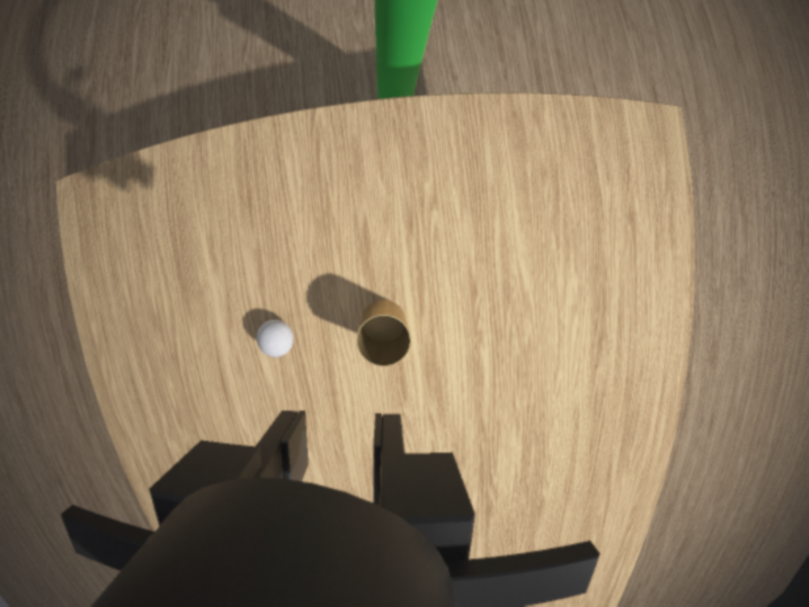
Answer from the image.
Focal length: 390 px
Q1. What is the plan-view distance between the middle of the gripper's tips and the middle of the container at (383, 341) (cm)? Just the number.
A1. 4

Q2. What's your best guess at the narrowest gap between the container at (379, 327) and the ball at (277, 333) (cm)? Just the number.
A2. 8

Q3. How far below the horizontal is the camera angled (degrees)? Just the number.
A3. 78

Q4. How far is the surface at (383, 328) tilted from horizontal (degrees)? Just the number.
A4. 0

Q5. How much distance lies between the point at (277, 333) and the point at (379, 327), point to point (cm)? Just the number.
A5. 12

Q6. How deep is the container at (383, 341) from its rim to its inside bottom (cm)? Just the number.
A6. 7

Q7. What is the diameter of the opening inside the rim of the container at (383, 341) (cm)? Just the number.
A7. 5

